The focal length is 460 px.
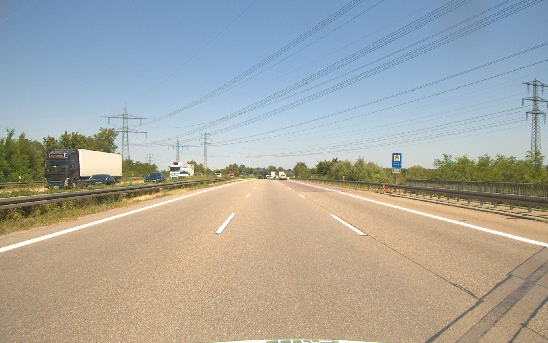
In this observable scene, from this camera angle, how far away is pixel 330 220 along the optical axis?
15.0 m

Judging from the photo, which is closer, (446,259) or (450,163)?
(446,259)

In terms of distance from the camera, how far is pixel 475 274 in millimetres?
7072

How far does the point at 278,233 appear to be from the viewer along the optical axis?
1184cm

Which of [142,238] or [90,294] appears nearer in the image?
[90,294]

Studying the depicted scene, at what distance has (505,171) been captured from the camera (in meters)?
26.4

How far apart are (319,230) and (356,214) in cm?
550

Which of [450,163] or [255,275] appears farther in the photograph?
[450,163]

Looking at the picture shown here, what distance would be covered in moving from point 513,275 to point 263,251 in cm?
438

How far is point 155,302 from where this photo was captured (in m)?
5.43

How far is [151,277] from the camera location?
21.7 feet

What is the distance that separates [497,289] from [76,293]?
5440 mm

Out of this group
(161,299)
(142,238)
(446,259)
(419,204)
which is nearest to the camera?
(161,299)

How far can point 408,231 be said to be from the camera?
1242 cm

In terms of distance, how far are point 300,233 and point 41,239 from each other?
6.06 m

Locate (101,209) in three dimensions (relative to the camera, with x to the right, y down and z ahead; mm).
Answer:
(-7004, 1551, 18271)

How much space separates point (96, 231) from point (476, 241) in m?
9.35

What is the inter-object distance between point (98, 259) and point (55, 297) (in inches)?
97.4

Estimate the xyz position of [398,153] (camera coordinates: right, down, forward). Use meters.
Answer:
(10.58, -1.25, 40.67)

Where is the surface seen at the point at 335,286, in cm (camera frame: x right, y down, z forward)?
(76, 151, 620)

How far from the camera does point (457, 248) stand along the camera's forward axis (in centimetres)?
952

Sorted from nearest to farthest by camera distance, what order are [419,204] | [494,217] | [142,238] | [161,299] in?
[161,299] < [142,238] < [494,217] < [419,204]

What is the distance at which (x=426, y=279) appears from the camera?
6.75 metres
